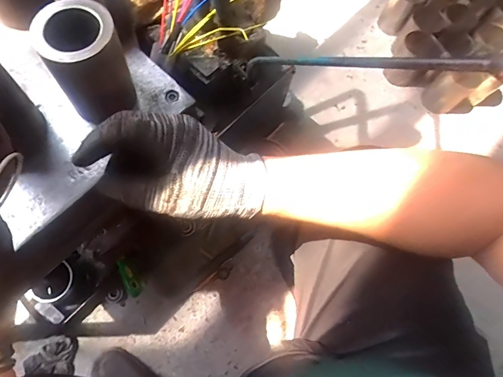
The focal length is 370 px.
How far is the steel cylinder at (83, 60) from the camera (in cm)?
45.6
